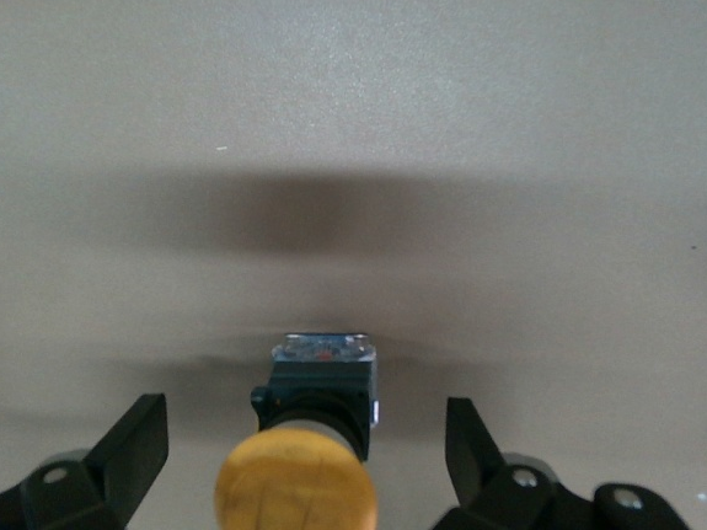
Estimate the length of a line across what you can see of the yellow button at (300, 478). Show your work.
Real size ≈ 3.6 cm
Endpoints: (217, 478), (370, 478)
Size in the image = 370 - 217 = 153 px
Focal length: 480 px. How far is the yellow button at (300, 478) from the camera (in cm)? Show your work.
Distance = focal length × real size / size in the image = 480 × 3.6 / 153 = 11.3 cm
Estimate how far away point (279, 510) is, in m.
0.107
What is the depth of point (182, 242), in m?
0.176
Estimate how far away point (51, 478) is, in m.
0.103
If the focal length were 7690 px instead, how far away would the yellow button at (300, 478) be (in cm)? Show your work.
Distance = focal length × real size / size in the image = 7690 × 3.6 / 153 = 180.9 cm
